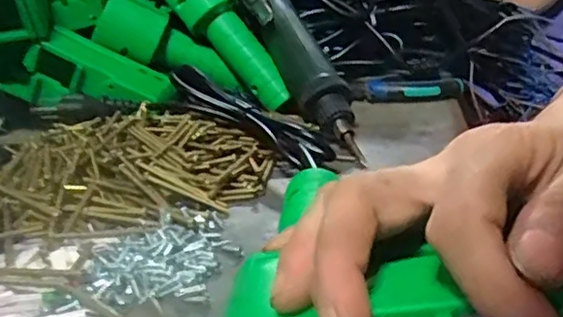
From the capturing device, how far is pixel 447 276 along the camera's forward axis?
186 millimetres

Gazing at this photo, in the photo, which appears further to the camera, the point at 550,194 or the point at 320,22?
the point at 320,22

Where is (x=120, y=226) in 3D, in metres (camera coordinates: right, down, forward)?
(-0.091, 0.038, 0.352)

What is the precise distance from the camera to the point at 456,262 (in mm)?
165

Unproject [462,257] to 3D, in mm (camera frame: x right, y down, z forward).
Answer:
(50, 27, 165)

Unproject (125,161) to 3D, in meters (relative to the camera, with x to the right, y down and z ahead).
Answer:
(-0.097, 0.002, 0.384)

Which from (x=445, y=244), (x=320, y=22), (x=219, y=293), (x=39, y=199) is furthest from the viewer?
(x=320, y=22)

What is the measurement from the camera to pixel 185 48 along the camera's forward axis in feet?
1.77

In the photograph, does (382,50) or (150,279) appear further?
(382,50)

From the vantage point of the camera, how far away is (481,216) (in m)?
0.17

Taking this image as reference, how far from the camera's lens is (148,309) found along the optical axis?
28.9cm

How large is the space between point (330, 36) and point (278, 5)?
90mm

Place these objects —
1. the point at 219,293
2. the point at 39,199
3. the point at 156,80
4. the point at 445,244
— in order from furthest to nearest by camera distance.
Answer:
the point at 156,80
the point at 39,199
the point at 219,293
the point at 445,244

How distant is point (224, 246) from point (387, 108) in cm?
26.9

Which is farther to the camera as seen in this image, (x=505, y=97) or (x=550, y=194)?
(x=505, y=97)

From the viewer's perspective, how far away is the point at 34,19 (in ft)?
1.55

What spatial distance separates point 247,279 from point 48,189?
0.667 feet

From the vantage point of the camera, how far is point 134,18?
0.53 meters

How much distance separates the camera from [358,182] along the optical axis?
7.42 inches

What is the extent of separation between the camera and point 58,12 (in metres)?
0.50

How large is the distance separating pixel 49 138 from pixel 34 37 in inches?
3.83

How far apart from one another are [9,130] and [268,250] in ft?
1.21

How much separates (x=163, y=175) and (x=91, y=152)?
0.158 ft
